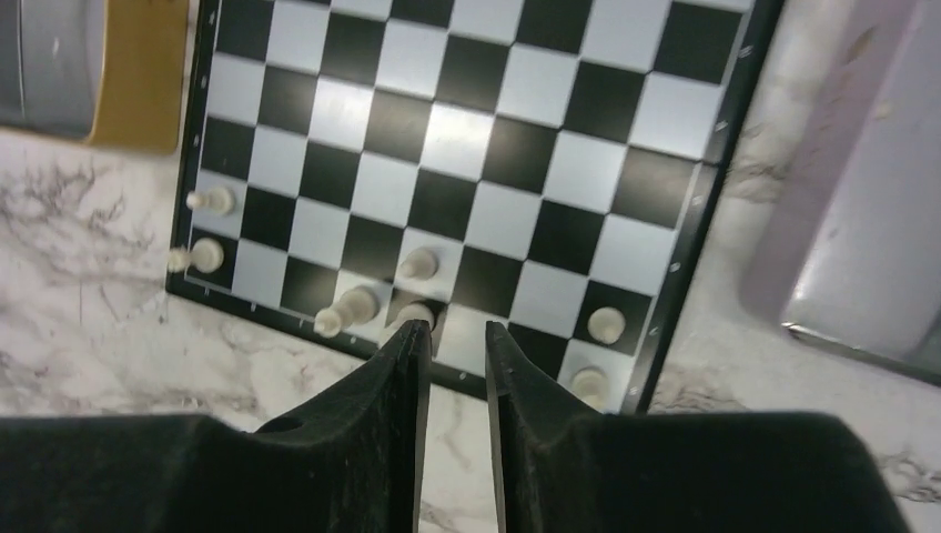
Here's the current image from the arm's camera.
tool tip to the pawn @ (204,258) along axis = 9.5 centimeters
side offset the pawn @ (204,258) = Left by 14.4 centimeters
